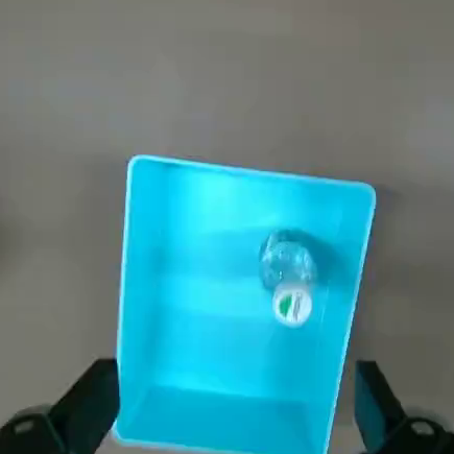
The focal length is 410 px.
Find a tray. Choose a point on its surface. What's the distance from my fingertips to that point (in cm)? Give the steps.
Where the fingertips would meet: at (239, 366), depth ≈ 15.6 cm
Tray: at (146, 293), depth ≈ 48.3 cm
Ahead = object depth - fingertip depth = 48.3 - 15.6 = 32.7 cm
Right of the fingertips ≈ -12.8 cm
Down from the fingertips ≈ 1.9 cm
Straight-line distance = √(ahead² + right² + down²) = √(32.7² + (-12.8)² + 1.9²) = 35.2 cm
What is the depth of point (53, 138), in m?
0.481
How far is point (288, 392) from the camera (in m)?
0.543
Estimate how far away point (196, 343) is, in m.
0.530
